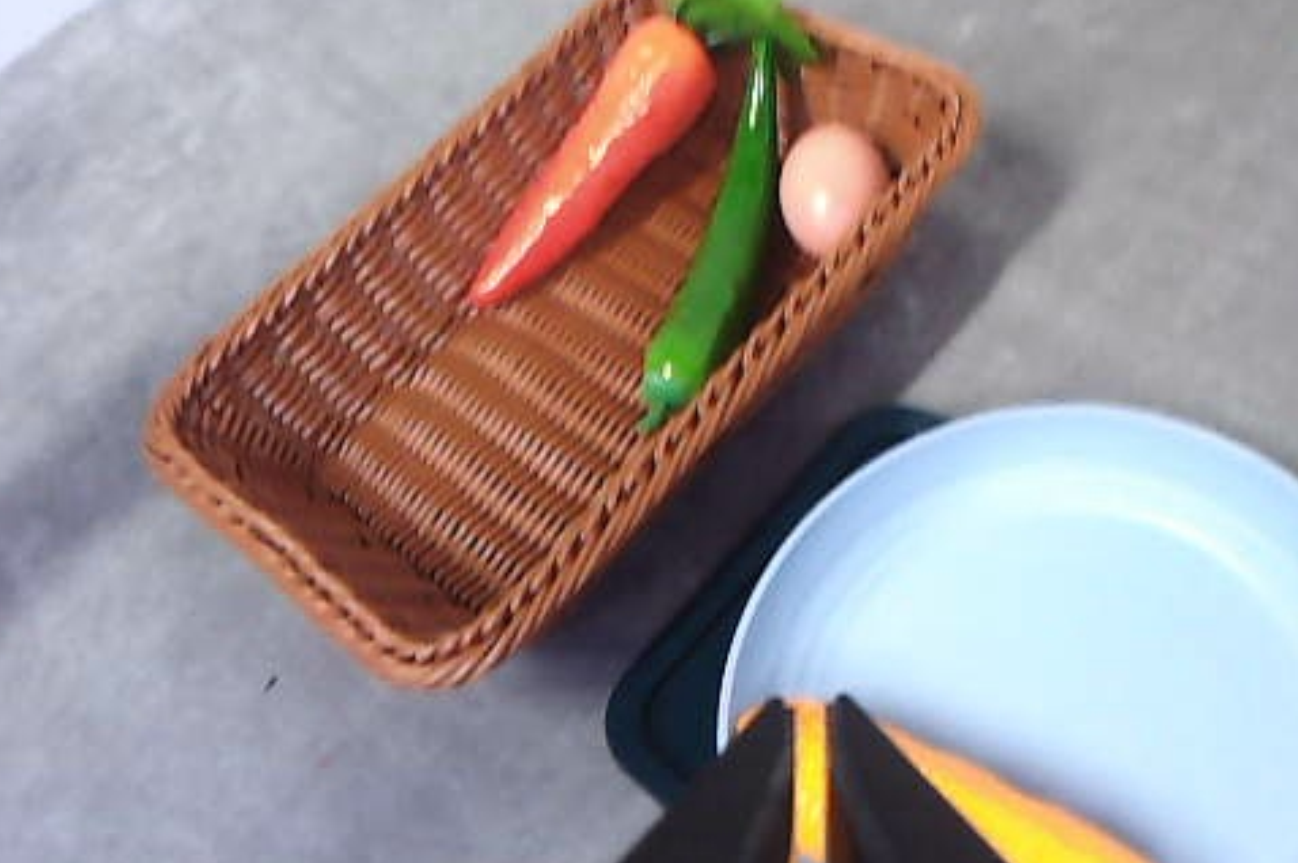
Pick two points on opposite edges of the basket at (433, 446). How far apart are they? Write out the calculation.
True size: about 29.4 cm
Opposite edges: (282, 584), (820, 18)
Size in the image = sqrt((820 - 282)^2 + (584 - 18)^2) = 781 px
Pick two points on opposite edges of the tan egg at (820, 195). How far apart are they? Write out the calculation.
True size: about 5.0 cm
Opposite edges: (792, 238), (862, 132)
Size in the image = sqrt((862 - 792)^2 + (238 - 132)^2) = 127 px
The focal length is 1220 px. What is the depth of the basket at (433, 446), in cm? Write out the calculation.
Distance from the camera = focal length * true size / size in the image = 1220 * 29.4 / 781 = 45.9 cm
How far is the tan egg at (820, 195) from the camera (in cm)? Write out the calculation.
Distance from the camera = focal length * true size / size in the image = 1220 * 5.0 / 127 = 48.0 cm
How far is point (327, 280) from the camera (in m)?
0.484
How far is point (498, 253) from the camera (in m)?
0.506
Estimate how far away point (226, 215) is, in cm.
61.1
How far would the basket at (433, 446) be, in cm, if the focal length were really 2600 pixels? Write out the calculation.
Distance from the camera = focal length * true size / size in the image = 2600 * 29.4 / 781 = 97.9 cm
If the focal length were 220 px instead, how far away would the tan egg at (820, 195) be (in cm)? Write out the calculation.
Distance from the camera = focal length * true size / size in the image = 220 * 5.0 / 127 = 8.7 cm
